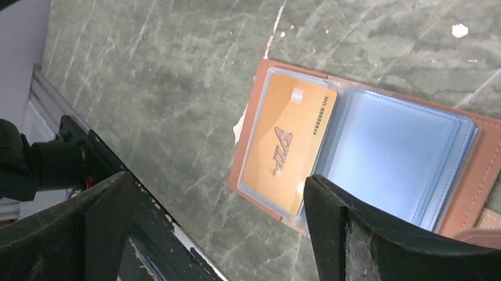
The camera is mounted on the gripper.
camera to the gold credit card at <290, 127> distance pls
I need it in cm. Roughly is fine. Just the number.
23

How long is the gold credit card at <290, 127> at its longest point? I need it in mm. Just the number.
86

